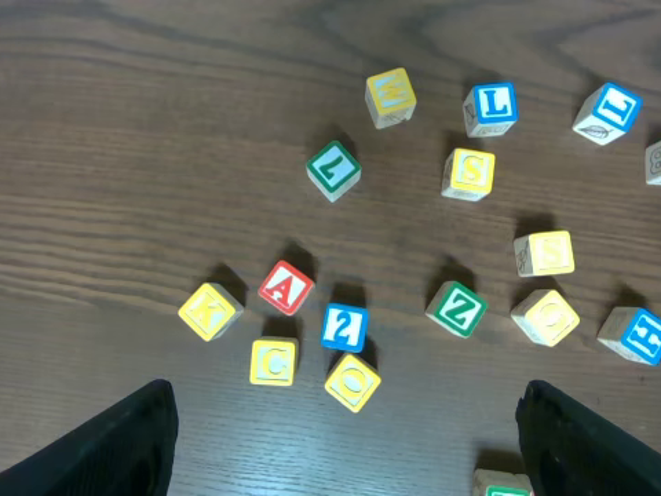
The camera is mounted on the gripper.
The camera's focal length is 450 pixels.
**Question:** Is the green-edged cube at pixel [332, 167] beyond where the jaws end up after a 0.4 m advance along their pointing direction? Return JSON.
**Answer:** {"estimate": false}

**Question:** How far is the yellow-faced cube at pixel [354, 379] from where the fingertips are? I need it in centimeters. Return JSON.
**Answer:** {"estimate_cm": 22.1}

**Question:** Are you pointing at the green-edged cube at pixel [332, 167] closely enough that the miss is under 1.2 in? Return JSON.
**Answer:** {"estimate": true}

